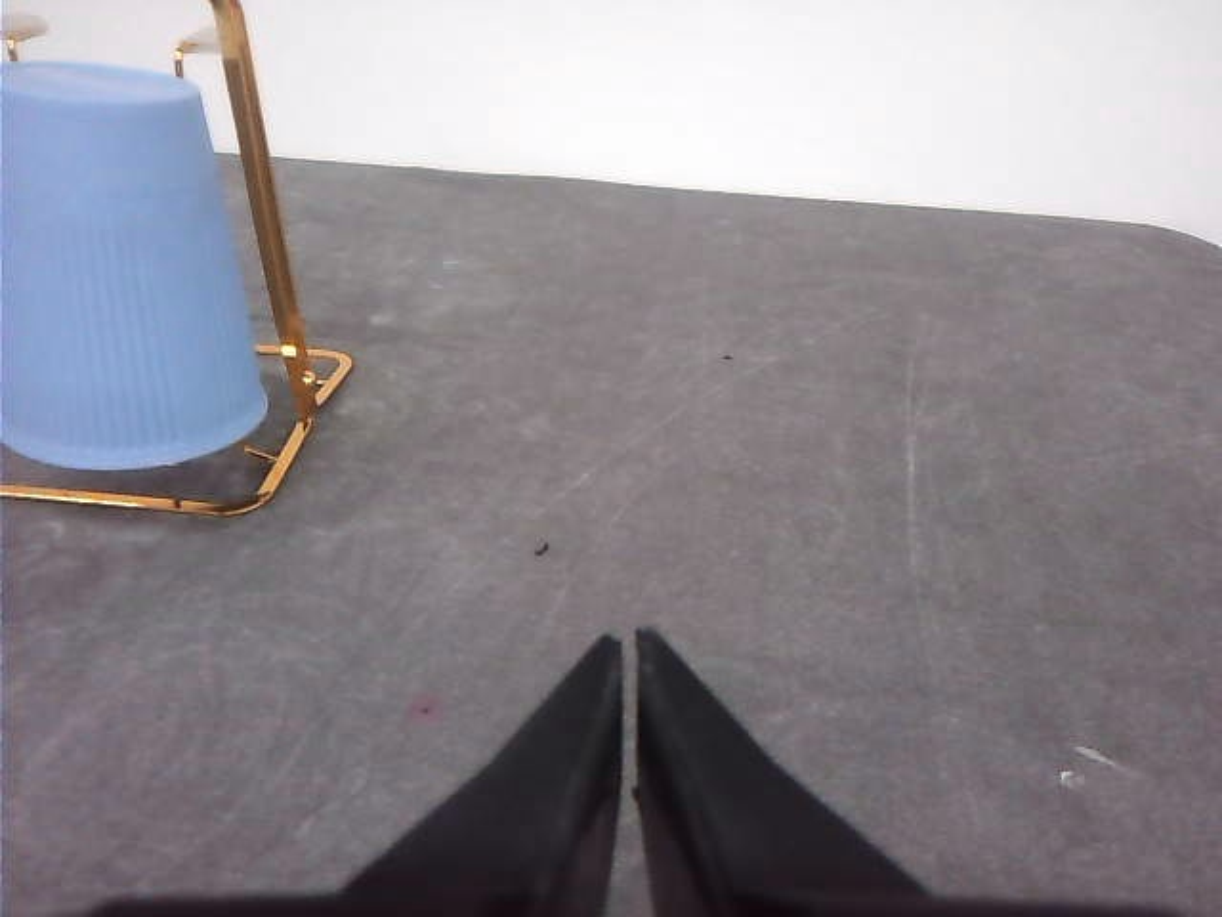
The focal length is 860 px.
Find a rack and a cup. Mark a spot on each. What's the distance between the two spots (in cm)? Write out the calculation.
Rack: at (270, 230), depth ≈ 30.4 cm
Cup: at (121, 268), depth ≈ 24.8 cm
Difference in the image plane ≈ 3.2 cm
Depth difference = 30.4 − 24.8 = 5.6 cm
Distance = √(difference in the image plane² + depth difference²) = √(3.2² + 5.6²) = 6.4 cm
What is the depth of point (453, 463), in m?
0.35
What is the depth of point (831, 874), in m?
0.07
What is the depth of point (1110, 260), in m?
0.61
